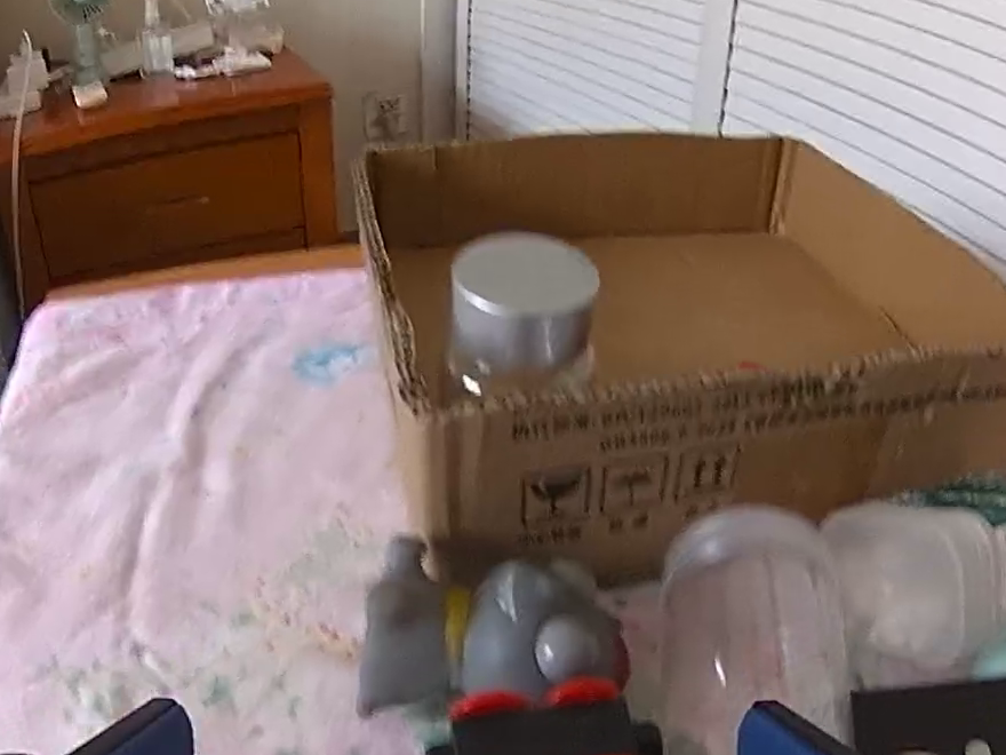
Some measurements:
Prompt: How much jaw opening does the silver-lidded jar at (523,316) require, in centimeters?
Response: Something like 3.6 centimeters.

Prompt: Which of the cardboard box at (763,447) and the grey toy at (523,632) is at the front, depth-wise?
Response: The grey toy is closer to the camera.

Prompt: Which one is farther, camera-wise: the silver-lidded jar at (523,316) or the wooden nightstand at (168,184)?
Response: The wooden nightstand is further.

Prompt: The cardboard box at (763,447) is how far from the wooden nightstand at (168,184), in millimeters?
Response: It's about 1010 millimeters.

